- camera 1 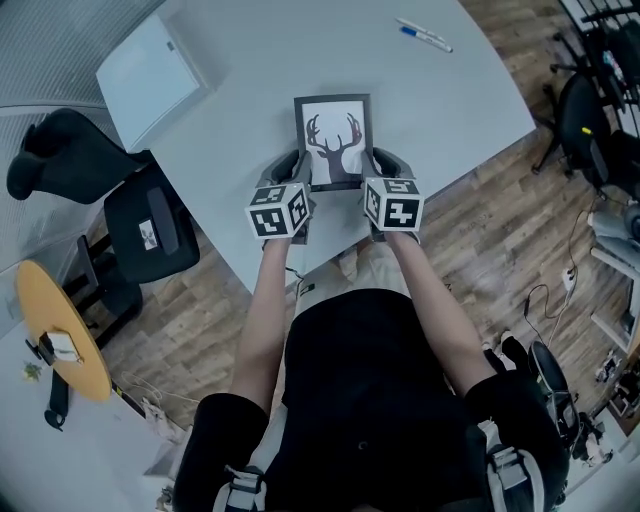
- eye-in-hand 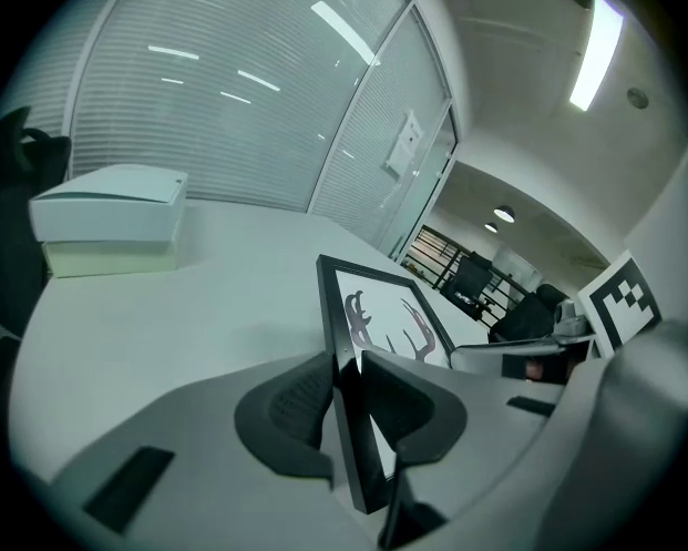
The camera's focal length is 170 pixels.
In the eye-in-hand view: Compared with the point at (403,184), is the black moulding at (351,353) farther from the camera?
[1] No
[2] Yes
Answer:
[1]
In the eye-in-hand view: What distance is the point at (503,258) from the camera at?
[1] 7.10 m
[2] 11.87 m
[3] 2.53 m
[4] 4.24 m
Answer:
[4]
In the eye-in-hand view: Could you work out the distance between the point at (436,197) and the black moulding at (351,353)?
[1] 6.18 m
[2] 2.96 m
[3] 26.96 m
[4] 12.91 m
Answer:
[2]
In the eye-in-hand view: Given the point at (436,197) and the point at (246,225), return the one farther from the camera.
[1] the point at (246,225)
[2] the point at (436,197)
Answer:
[2]
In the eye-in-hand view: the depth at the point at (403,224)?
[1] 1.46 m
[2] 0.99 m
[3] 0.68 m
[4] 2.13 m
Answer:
[4]
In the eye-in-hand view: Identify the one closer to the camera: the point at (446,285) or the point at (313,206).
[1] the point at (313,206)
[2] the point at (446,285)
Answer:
[1]
